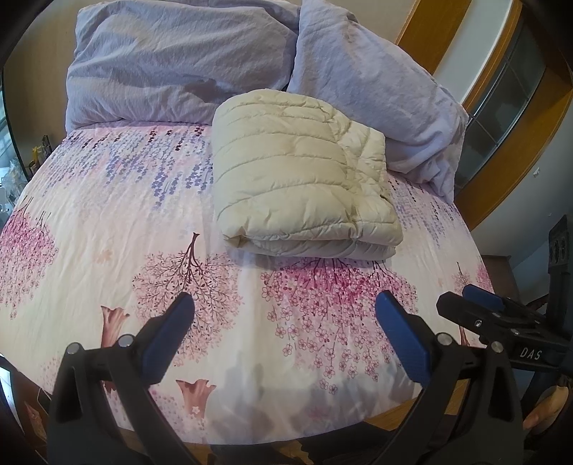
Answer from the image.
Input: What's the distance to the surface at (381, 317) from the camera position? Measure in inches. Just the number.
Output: 4.1
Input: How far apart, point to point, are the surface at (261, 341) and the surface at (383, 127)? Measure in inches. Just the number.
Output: 19.1
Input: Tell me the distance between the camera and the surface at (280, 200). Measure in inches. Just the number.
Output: 9.2
